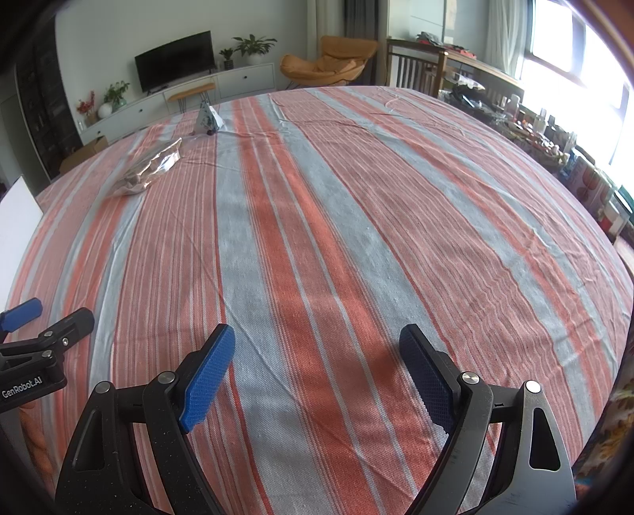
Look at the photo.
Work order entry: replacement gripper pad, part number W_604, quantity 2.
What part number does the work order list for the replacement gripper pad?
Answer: W_604
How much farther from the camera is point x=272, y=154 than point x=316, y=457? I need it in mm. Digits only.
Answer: 158
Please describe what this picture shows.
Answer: A black gripper with blue pads reaches over a wide surface covered in red and grey-blue striped cloth, with shiny clear or silvery items near the far left and a room with a TV, plants and a tan armchair behind.
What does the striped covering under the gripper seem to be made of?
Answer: It seems to be made of woven fabric.
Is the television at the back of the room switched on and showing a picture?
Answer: No, its screen is dark.
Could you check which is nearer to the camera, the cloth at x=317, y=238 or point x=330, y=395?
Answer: point x=330, y=395
